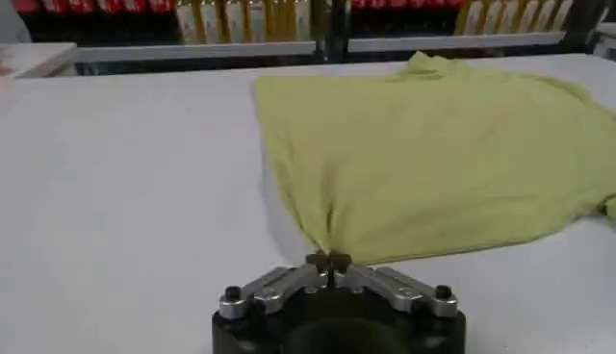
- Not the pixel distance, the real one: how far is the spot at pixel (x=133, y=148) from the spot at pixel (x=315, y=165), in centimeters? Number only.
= 20.6
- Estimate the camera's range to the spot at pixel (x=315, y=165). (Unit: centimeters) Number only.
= 32.6
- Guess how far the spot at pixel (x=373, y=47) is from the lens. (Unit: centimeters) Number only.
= 110.7
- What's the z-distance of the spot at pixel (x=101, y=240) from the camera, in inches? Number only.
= 9.4
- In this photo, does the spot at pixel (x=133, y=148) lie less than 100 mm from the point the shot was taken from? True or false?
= False.
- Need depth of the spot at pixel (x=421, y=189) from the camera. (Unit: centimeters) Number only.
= 29.9
